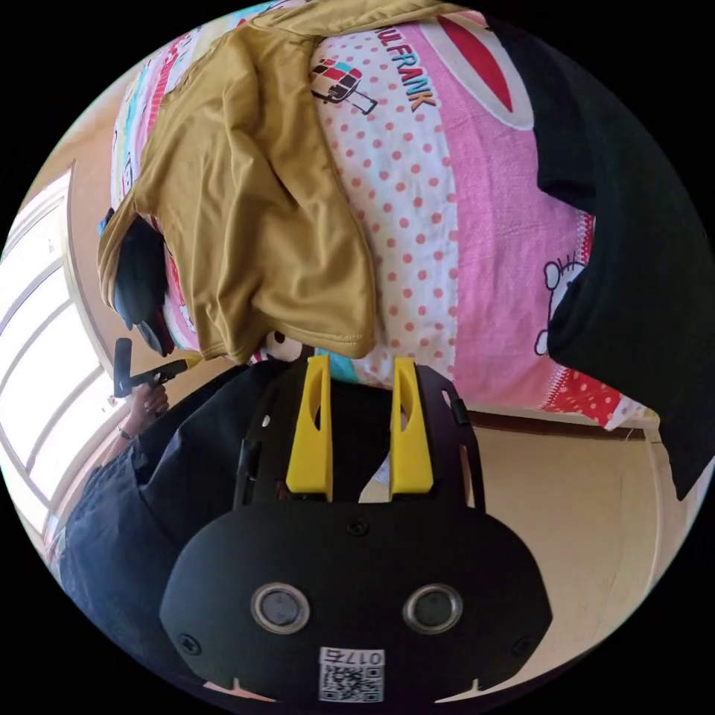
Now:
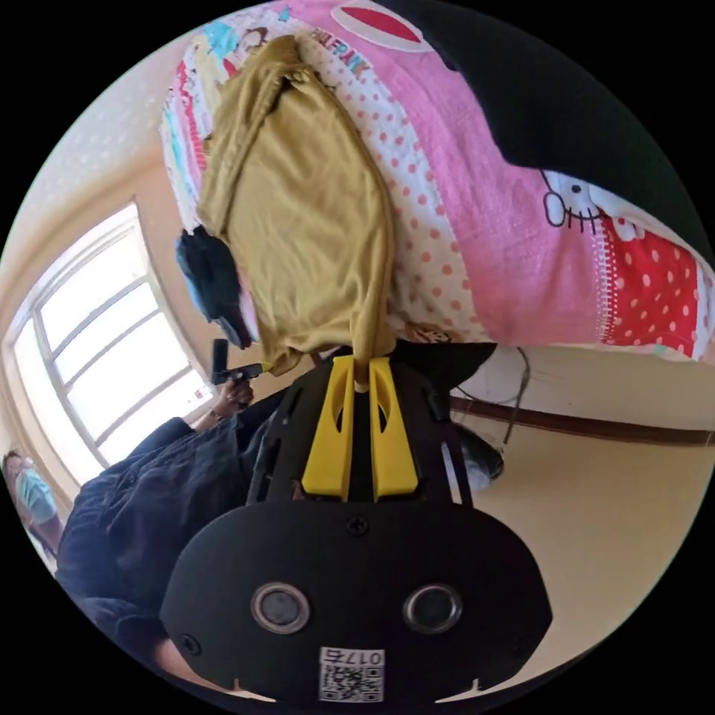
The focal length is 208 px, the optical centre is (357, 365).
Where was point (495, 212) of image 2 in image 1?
[499, 330]
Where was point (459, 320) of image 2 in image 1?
hidden
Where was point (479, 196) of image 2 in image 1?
[493, 314]
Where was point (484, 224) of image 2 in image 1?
[486, 335]
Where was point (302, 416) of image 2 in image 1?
on the gripper
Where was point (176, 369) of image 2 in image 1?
[88, 372]
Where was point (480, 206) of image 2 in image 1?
[490, 321]
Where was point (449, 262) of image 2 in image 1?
[442, 351]
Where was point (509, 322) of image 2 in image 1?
[474, 397]
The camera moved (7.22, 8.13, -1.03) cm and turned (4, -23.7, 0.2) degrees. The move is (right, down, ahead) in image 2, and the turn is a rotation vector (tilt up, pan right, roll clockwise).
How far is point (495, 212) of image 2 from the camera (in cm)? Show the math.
In image 1: (499, 330)
Lens distortion: too large to triangulate
Depth ≈ 9.8 cm
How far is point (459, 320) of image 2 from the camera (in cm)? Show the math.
In image 1: hidden, so can't triangulate
Depth ≈ 17.6 cm
